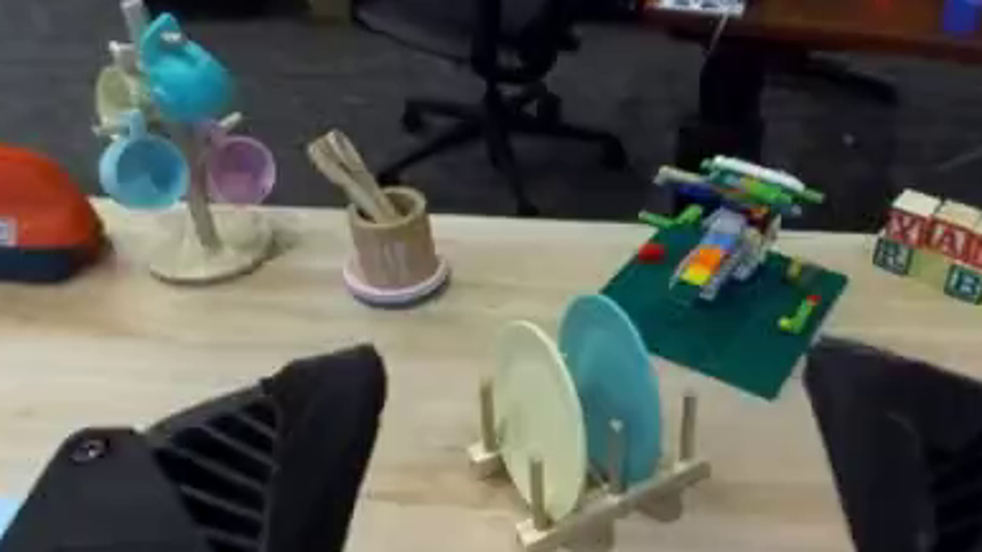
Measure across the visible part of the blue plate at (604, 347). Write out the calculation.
Physical size ≈ 10.9 cm
Edge pixels: (591, 296), (638, 481)
Size in the image = √((638 − 591)² + (481 − 296)²) = 191 px
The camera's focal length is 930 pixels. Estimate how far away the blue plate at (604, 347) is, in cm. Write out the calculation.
Distance from the camera = focal length × physical size ÷ size in the image = 930 × 10.9 ÷ 191 = 53.1 cm
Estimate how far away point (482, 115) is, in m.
2.49
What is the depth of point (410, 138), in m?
2.68
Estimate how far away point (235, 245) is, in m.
0.76
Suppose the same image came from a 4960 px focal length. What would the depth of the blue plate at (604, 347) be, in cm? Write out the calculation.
Distance from the camera = focal length × physical size ÷ size in the image = 4960 × 10.9 ÷ 191 = 283.1 cm
